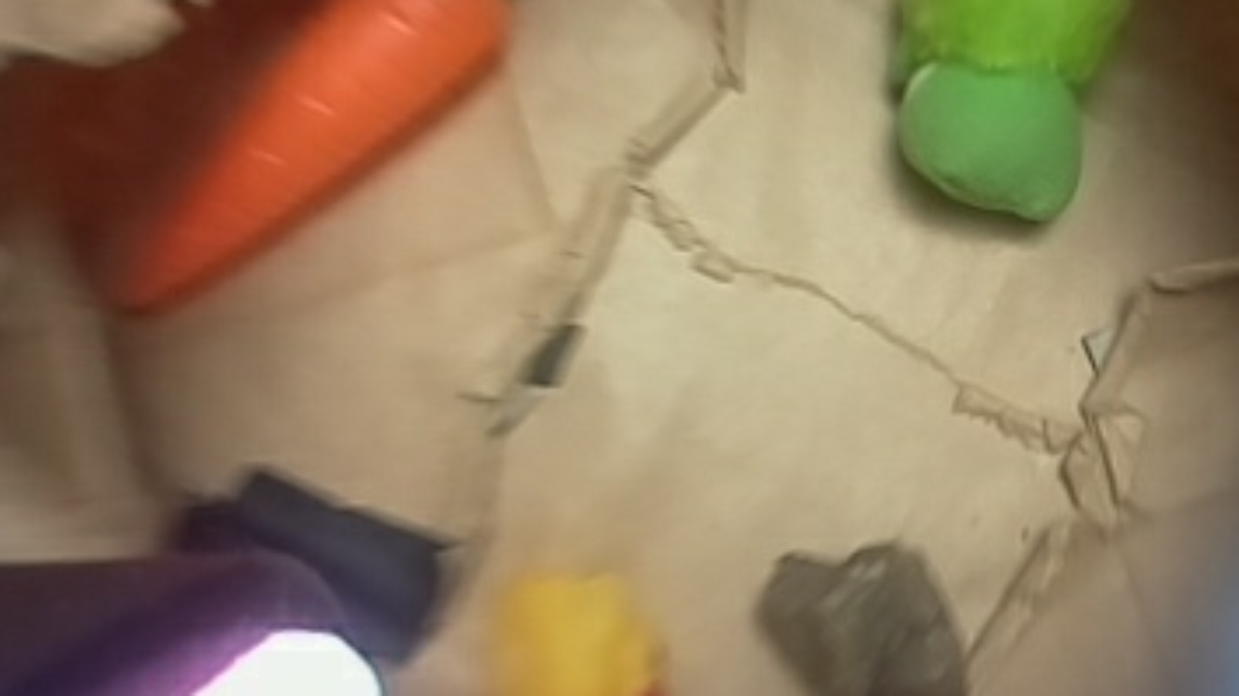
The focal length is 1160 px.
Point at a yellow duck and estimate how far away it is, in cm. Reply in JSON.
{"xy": [575, 641], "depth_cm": 20.0}
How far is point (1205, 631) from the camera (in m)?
0.222
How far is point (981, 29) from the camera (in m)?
0.214
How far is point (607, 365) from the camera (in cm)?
23.4
